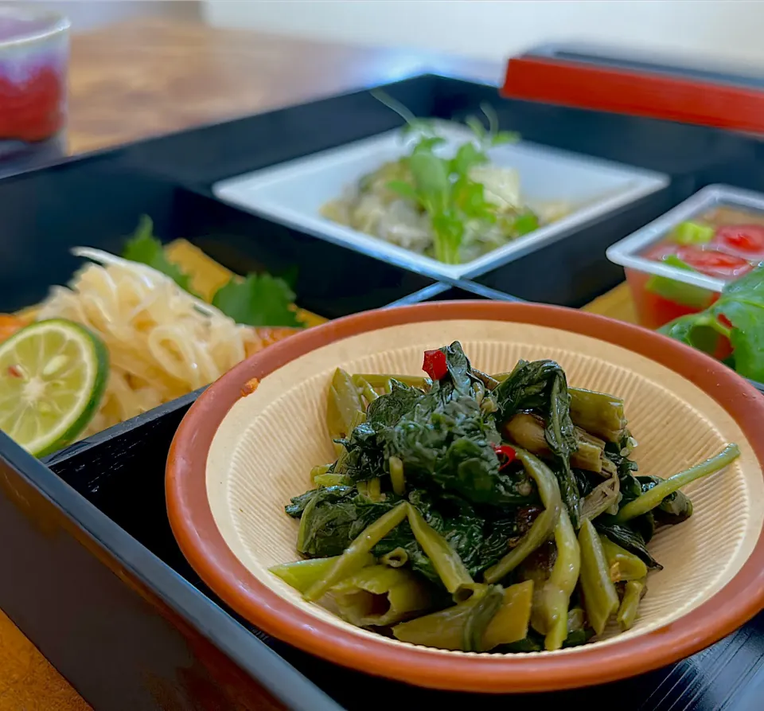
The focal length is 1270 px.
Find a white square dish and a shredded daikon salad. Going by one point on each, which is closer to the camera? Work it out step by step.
White square dish: pixel (365, 157), depth ≈ 43.1 cm
Shredded daikon salad: pixel (146, 334), depth ≈ 29.2 cm
Depths: 29.2 < 43.1
Closer: shredded daikon salad
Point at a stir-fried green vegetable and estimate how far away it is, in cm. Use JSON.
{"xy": [482, 508], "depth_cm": 22.4}
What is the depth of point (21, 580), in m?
0.239
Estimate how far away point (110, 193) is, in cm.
37.0
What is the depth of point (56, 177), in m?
0.354
